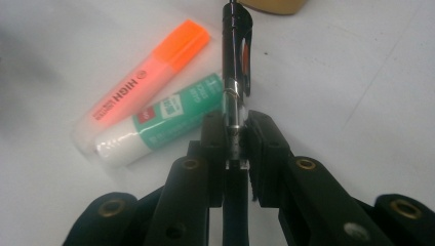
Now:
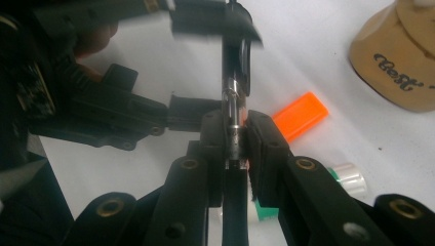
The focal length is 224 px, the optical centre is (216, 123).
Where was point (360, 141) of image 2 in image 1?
hidden
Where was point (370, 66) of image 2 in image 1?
out of view
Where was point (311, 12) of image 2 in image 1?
out of view
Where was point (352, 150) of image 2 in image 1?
hidden
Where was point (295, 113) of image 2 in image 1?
[174, 39]
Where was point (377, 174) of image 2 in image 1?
[268, 76]
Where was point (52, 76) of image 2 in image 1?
out of view
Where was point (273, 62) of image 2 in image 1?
[155, 11]
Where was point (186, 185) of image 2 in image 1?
on the gripper
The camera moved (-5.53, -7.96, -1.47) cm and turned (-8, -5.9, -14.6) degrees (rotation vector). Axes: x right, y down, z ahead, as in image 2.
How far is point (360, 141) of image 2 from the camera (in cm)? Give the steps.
Match in image 1: hidden, so can't triangulate
Depth by eye ≈ 17.0 cm
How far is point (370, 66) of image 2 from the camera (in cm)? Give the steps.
Match in image 1: out of view, so can't triangulate
Depth by eye ≈ 16.1 cm
